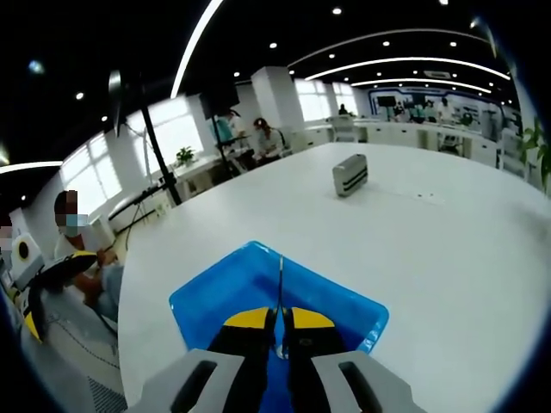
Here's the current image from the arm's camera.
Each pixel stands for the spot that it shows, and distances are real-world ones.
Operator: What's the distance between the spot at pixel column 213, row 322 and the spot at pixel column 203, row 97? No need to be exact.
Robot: Looks like 206 cm.
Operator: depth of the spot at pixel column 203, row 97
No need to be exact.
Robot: It's roughly 148 cm from the lens.
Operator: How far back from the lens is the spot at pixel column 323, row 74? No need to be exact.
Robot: It's 398 cm away.
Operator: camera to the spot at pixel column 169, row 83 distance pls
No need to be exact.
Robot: The spot at pixel column 169, row 83 sits about 244 cm away.
